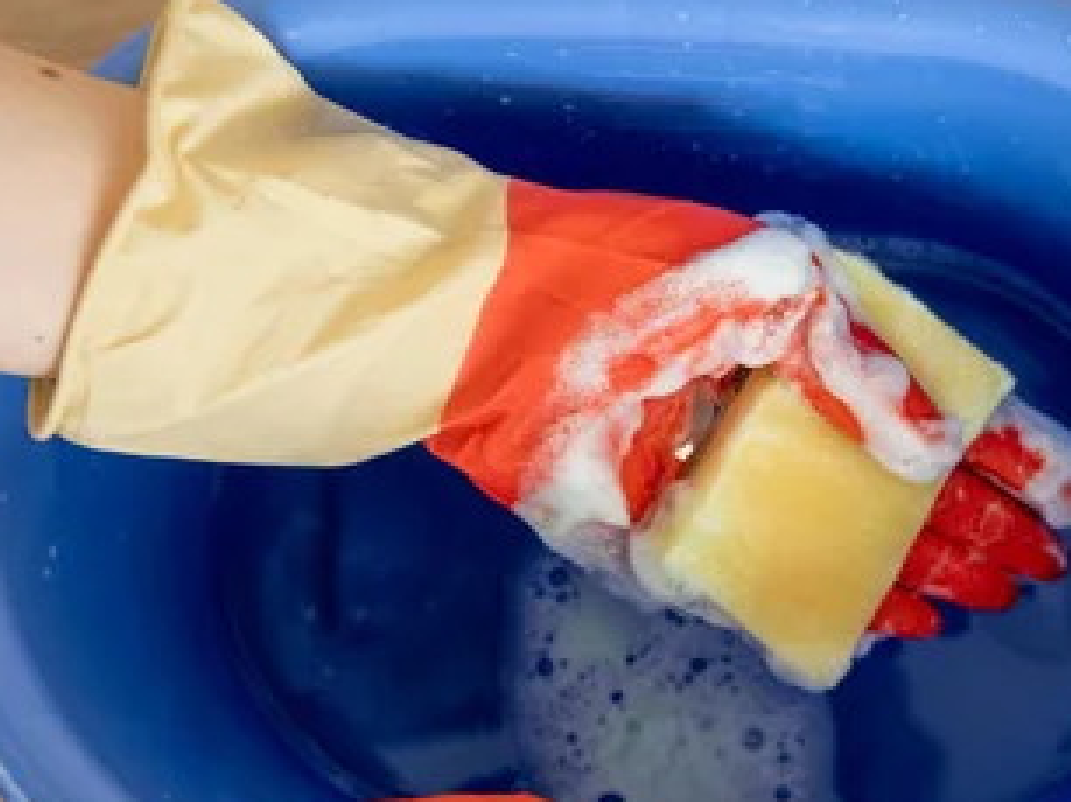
(1) depth of the rubber glove near (505, 330)
A rough figure will do. Spell it out.
Solution: twenty-nine inches
(2) what length is the yellow sponge near (813, 499)
A rough figure will do. Spell it out.
Solution: four inches
(3) 4 inches: is the yellow sponge near (813, 499) wider than that?
Solution: no
(4) Kindly provide the distance between the yellow sponge near (813, 499) and the rubber glove near (505, 330). A rough figure will do. Spell it out.
Solution: four inches
